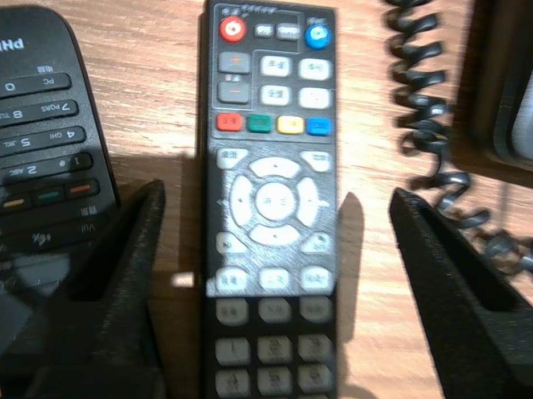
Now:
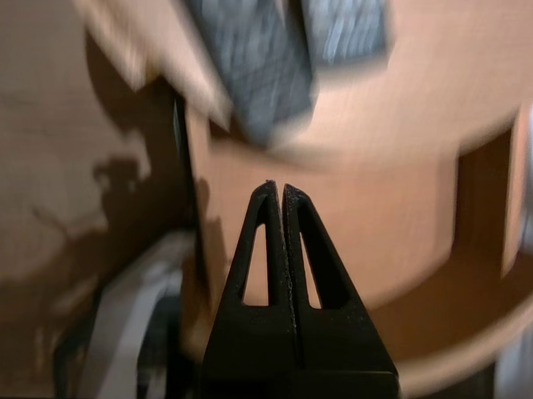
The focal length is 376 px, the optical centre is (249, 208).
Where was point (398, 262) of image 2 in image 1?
out of view
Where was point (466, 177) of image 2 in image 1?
out of view
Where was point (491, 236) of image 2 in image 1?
out of view
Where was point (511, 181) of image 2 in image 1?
out of view
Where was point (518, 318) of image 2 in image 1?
out of view
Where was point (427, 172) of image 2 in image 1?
out of view
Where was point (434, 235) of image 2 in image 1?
out of view
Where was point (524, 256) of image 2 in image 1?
out of view
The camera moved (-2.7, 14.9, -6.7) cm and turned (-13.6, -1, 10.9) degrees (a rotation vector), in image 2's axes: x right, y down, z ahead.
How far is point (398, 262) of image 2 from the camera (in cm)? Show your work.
Match in image 1: out of view, so can't triangulate
Estimated depth ≈ 36.3 cm
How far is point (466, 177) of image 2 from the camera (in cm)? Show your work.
Match in image 1: out of view, so can't triangulate
Estimated depth ≈ 34.8 cm
